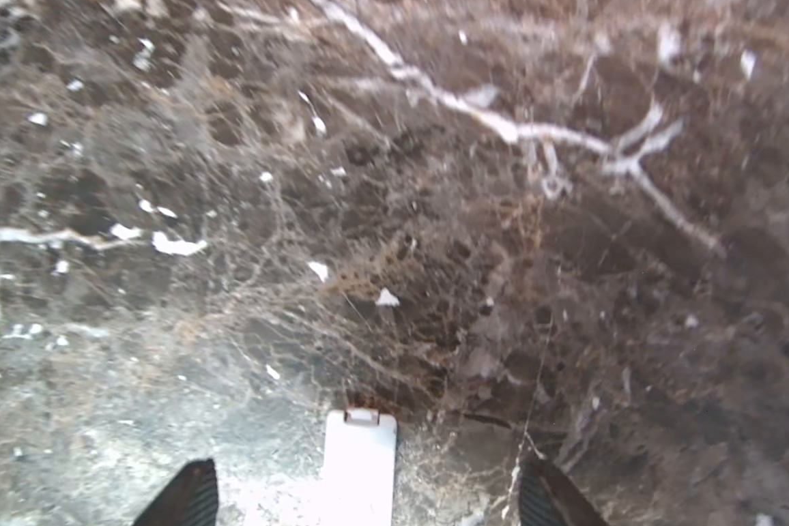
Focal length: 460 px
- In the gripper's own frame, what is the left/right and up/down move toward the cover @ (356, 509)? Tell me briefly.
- Go 0.1 centimetres left and 6.9 centimetres down.
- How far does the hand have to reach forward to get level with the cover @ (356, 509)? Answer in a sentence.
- The remaining forward travel before the fingers are even with the cover @ (356, 509) is 4.0 centimetres.
